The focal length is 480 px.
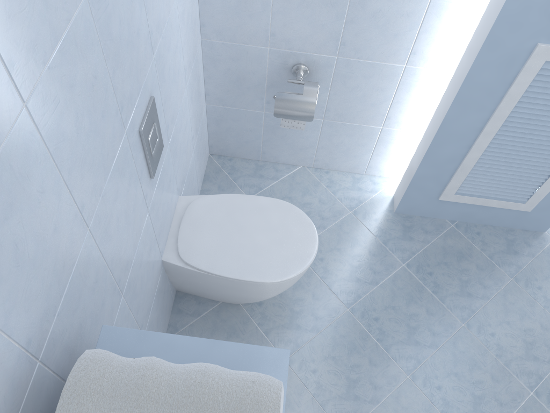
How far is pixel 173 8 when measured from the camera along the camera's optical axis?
52.1 inches

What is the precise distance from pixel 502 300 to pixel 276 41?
4.58 feet

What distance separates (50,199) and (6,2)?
0.97 ft

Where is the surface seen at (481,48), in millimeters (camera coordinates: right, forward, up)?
(617, 1424, 473)

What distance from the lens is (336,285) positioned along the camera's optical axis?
1982 mm

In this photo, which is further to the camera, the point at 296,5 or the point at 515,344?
the point at 515,344

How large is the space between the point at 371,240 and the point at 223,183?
726 mm

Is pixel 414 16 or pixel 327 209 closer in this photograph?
pixel 414 16

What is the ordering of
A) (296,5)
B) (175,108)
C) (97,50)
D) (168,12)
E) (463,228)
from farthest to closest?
(463,228), (296,5), (175,108), (168,12), (97,50)

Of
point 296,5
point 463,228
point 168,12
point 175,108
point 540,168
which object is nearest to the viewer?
point 168,12

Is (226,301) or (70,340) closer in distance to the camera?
(70,340)

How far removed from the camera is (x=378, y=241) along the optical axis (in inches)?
83.0

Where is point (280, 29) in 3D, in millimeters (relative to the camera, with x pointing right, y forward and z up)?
(18, 1680, 622)

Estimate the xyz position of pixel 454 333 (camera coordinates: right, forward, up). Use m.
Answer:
(0.72, 1.91, -0.51)

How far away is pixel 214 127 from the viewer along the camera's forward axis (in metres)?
2.15

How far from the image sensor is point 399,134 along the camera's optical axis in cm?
205

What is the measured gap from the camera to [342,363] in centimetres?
181

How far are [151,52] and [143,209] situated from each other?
406 millimetres

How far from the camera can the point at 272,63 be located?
181cm

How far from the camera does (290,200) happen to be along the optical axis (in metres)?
2.20

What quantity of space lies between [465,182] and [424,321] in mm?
589

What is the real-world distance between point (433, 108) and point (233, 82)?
0.81 metres

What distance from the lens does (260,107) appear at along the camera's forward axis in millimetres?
2012
